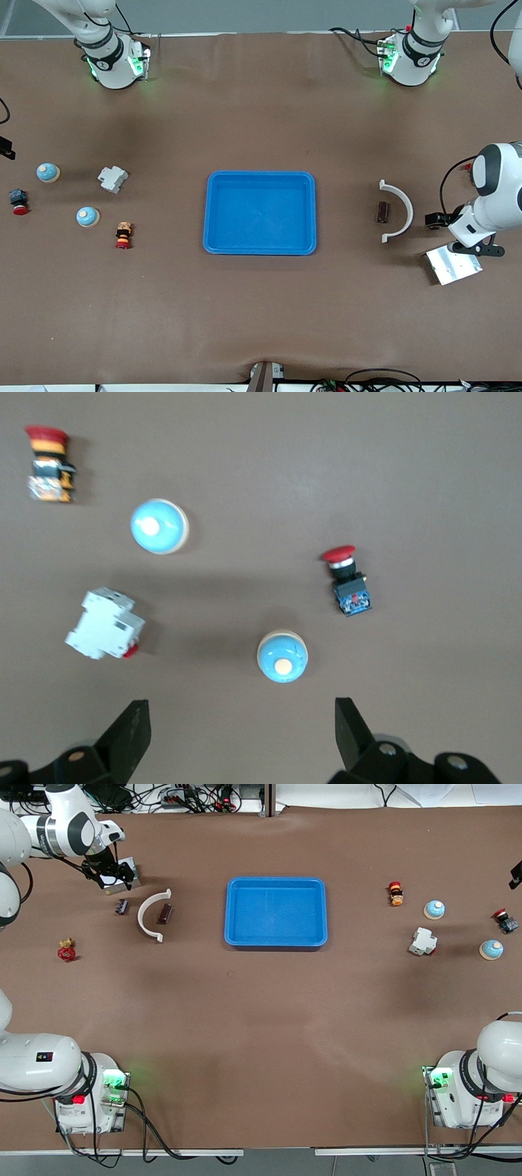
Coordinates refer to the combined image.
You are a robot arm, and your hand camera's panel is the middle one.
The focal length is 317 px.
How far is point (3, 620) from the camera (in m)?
0.411
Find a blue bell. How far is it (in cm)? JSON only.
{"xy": [283, 656], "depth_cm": 37.2}
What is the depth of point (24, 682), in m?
0.428
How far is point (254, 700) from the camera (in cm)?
42.5
